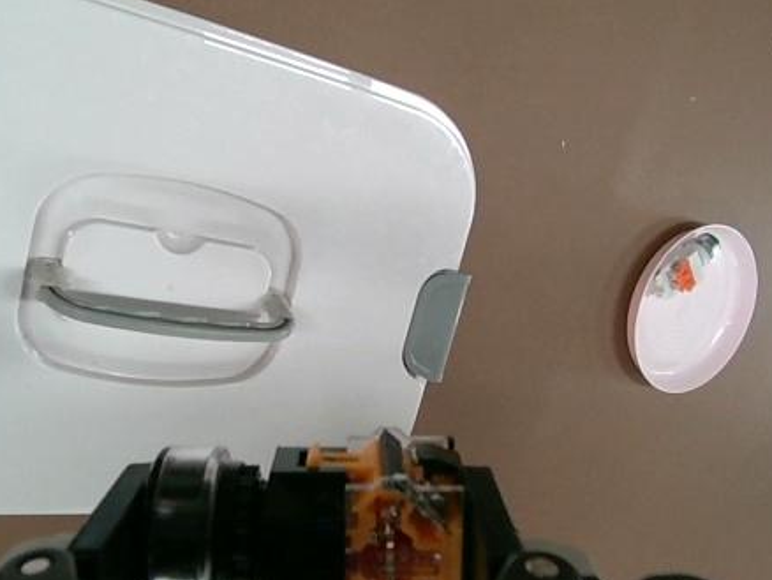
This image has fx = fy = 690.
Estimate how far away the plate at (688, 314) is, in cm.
71.8
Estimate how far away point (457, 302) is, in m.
0.386
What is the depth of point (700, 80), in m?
0.652
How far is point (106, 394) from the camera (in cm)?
31.6
